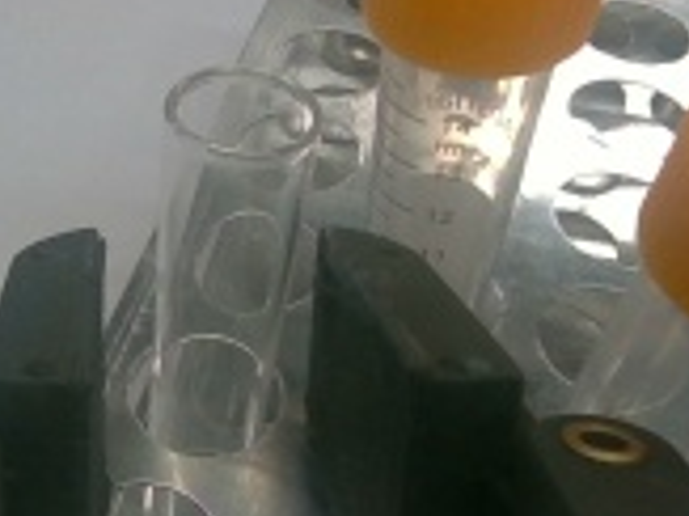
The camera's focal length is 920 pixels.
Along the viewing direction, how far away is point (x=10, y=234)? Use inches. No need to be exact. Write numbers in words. Nine inches.
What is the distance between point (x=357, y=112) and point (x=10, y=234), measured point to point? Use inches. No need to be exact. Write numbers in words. Four inches.
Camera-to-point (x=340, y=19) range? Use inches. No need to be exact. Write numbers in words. Seven inches.
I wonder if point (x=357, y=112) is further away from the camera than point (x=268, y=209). Yes.
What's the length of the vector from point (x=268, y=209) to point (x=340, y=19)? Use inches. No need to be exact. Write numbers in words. Four inches.
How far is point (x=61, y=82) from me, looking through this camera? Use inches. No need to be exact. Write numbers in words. Ten inches.
